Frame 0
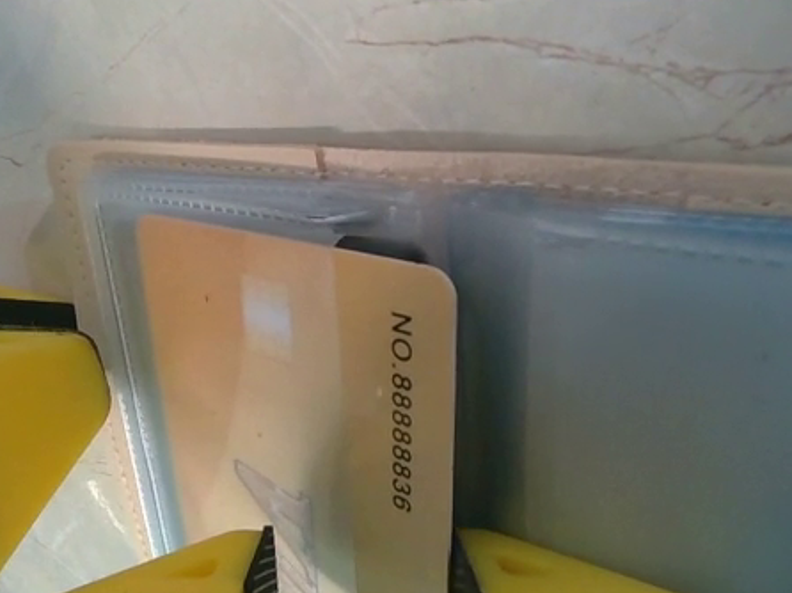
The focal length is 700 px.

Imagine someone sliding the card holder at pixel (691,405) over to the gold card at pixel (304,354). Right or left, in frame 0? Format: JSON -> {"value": "left"}
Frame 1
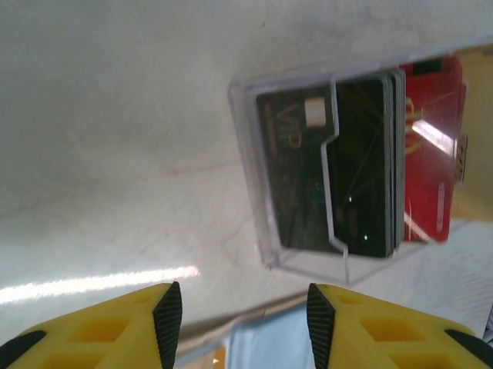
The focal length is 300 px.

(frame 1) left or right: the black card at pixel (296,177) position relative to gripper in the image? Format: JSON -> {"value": "right"}
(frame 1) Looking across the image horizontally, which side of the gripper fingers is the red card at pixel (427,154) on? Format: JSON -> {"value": "right"}
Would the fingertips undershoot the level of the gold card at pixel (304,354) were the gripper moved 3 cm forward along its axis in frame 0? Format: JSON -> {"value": false}
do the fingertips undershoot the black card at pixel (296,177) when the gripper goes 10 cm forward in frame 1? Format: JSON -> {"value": false}
